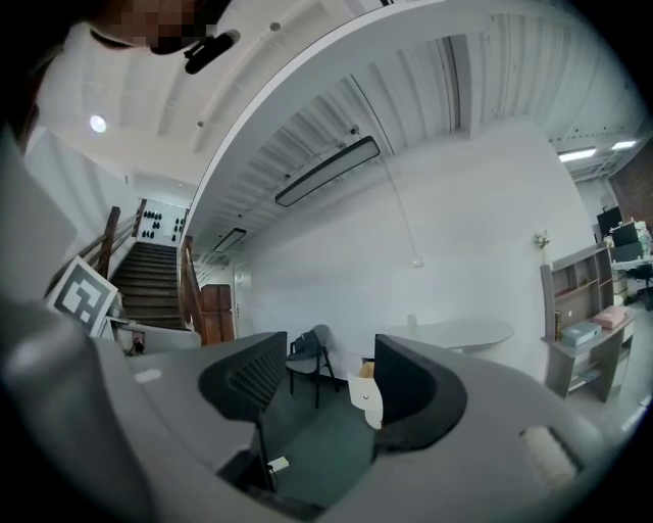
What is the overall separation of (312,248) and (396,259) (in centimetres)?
108.3

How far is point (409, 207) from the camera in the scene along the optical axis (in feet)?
4.412

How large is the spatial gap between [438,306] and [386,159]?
1.617m

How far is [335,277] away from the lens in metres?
1.785

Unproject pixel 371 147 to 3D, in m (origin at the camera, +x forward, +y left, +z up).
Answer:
(1.013, -0.339, 0.873)

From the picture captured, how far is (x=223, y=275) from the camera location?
13.804 ft

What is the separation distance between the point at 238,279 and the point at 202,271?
229.7cm

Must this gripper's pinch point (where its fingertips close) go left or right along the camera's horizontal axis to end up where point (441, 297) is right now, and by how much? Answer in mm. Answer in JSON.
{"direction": "right", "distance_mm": 967}

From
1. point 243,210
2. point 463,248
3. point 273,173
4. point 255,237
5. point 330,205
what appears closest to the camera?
point 463,248

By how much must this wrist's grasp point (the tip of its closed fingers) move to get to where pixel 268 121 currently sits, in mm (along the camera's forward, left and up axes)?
(702, 403, 1017)

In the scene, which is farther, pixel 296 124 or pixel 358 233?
pixel 358 233

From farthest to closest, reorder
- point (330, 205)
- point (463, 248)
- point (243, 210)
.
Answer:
point (243, 210)
point (330, 205)
point (463, 248)

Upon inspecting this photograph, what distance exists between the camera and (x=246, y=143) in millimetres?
937

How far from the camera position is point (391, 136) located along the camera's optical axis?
48.62 inches

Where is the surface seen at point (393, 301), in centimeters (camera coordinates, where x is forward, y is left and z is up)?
(136.3, -61.5, -39.2)

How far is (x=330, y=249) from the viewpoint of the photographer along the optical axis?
1863 mm

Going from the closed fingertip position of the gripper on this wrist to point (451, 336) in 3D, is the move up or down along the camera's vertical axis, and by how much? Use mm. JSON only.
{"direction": "down", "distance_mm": 449}

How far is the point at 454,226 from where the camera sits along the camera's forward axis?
1.094 m

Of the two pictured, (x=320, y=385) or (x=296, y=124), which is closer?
(x=296, y=124)

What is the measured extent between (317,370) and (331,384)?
55.6 centimetres

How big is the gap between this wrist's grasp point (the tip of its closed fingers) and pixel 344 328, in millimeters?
1703

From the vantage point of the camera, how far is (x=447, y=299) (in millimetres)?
1085

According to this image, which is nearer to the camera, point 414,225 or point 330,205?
point 414,225

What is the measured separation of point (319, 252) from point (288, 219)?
94.1 cm

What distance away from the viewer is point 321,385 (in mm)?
1607

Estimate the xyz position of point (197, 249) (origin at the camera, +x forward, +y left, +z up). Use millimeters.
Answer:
(3129, 3226, 262)

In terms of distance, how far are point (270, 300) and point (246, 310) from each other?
1.063 m
